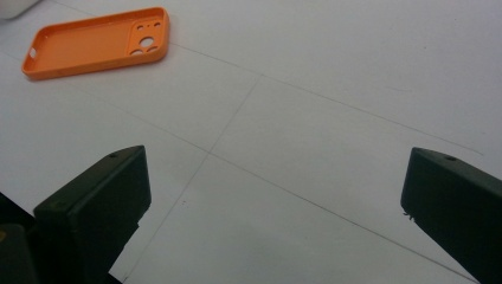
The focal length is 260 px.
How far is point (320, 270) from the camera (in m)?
0.166
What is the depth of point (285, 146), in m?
0.210
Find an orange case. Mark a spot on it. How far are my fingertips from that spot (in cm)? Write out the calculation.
Where the fingertips would meet: at (270, 156), depth: about 11.2 cm
Orange case: at (121, 39), depth: about 28.4 cm
Ahead = object depth - fingertip depth = 28.4 - 11.2 = 17.2 cm
Right of the fingertips: about -15.2 cm
Down from the fingertips: about -12.0 cm
Straight-line distance = sqrt(ahead^2 + right^2 + down^2) = sqrt(17.2^2 + (-15.2)^2 + (-12.0)^2) = 25.9 cm
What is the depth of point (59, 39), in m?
0.292
